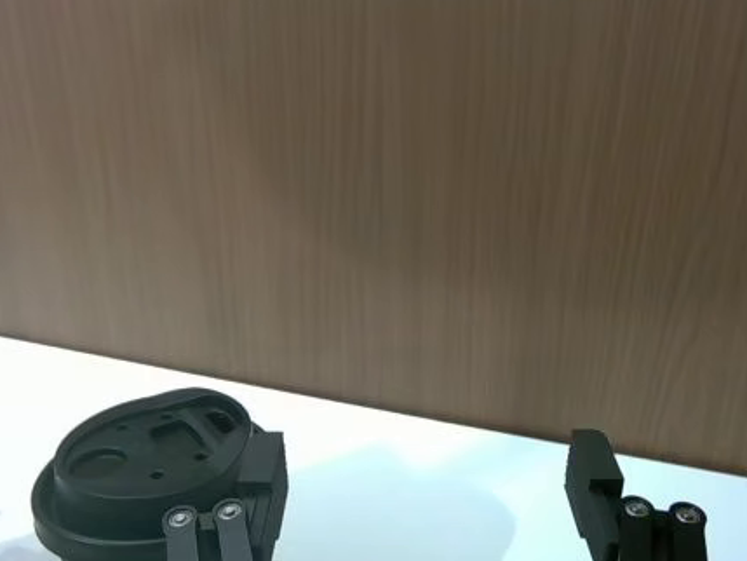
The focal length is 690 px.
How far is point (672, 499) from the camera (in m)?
0.396
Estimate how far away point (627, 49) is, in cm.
35.2
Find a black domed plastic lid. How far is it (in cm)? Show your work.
Location: (147, 455)
Edges: (43, 543), (232, 401)
Apparent size = sqrt((232 - 43)^2 + (543 - 401)^2) = 236 px
True size ≈ 8.3 cm
Distance = focal length * true size / apparent size = 690 * 8.3 / 236 = 24.3 cm
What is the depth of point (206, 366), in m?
0.529
